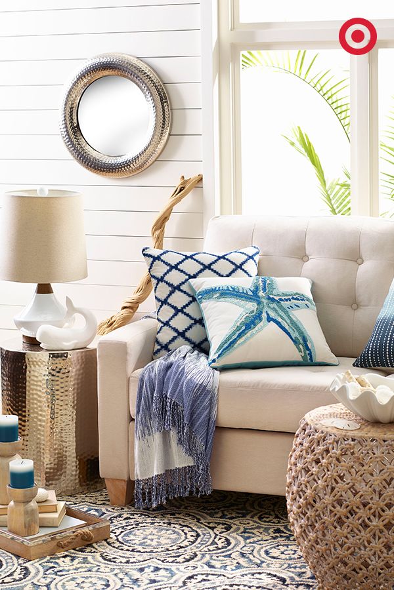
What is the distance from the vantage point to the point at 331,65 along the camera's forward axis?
5.89 meters

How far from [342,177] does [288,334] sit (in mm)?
1552

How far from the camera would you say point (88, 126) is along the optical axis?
6.16 meters

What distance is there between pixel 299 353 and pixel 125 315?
4.55ft

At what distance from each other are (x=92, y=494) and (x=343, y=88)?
2.14m

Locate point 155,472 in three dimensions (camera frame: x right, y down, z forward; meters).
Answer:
(-0.13, 0.58, 4.43)

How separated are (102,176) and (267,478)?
2.25 metres

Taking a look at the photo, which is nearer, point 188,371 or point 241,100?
point 188,371

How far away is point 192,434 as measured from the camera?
4.39m

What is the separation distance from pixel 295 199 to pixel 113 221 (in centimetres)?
84

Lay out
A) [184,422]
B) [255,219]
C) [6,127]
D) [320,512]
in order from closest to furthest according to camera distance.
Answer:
[320,512] → [184,422] → [255,219] → [6,127]

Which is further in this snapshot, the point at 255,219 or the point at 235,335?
the point at 255,219

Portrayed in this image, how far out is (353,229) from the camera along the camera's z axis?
16.9ft

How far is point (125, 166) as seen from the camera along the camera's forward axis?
6.06 m

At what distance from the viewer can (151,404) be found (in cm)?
448

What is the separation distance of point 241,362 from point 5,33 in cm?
249

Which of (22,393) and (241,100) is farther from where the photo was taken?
(241,100)

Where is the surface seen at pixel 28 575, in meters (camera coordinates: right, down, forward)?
(-0.47, 0.78, 3.74)

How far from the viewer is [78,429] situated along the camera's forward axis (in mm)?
4939

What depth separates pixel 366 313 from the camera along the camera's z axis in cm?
499

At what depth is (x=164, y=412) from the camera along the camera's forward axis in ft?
14.6

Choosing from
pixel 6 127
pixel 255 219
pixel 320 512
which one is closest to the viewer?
pixel 320 512

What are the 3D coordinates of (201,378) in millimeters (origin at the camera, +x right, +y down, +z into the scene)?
(16, 272, 4400)
